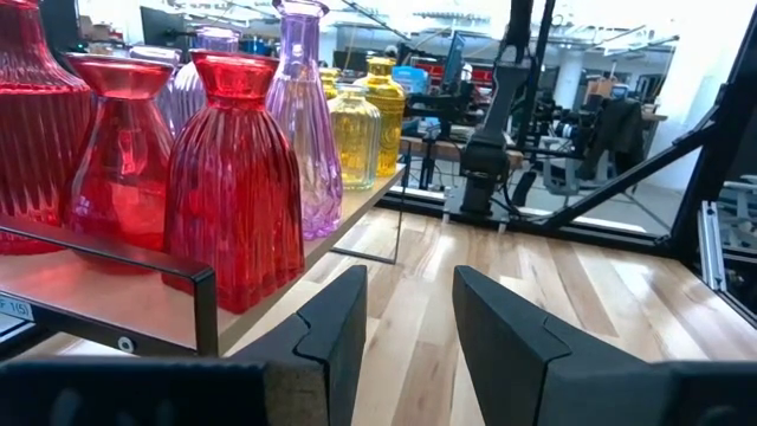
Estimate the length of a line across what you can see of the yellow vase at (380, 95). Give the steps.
True span: about 11.1 cm
Endpoints: (372, 59), (396, 159)
Apparent span = sqrt((396 - 372)^2 + (159 - 59)^2) = 103 px
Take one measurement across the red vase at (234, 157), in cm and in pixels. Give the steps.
True span: about 11.2 cm
Endpoints: (234, 53), (234, 311)
Apparent span = 311 - 53 = 258 px
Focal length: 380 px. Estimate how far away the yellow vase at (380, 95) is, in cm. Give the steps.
Depth = focal length * true span / apparent span = 380 * 11.1 / 103 = 41.0 cm
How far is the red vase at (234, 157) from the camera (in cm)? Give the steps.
Depth = focal length * true span / apparent span = 380 * 11.2 / 258 = 16.5 cm
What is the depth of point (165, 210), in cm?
18.0
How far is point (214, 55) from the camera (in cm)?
15.8
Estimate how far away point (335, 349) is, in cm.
6.1
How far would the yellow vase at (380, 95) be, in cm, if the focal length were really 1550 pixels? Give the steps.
Depth = focal length * true span / apparent span = 1550 * 11.1 / 103 = 167.0 cm
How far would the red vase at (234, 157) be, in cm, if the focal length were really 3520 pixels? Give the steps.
Depth = focal length * true span / apparent span = 3520 * 11.2 / 258 = 152.8 cm
